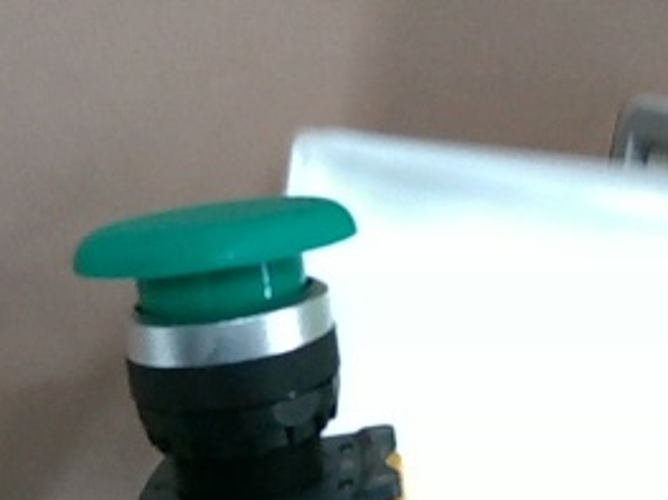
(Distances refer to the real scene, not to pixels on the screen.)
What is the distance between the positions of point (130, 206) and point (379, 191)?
89 mm

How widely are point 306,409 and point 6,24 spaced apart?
0.216 metres

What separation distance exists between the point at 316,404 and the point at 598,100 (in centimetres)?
23.8

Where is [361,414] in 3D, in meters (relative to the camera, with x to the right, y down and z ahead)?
(0.009, 0.053, 0.319)

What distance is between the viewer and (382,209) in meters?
0.297

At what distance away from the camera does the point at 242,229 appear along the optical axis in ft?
0.433

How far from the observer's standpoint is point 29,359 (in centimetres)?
34.1

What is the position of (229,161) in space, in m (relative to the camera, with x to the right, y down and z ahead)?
(-0.035, -0.030, 0.330)

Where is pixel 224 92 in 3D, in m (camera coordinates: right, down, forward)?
(-0.036, -0.052, 0.323)

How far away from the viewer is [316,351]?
136 millimetres

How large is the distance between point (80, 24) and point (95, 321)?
100mm

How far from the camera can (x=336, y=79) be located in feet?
1.075

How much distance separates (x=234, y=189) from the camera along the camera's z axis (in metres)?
0.334

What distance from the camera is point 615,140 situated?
0.346m

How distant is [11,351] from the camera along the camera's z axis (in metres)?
0.339

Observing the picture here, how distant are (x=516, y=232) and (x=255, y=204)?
0.174 meters

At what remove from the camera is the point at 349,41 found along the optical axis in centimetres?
32.4

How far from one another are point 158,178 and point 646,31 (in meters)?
0.174
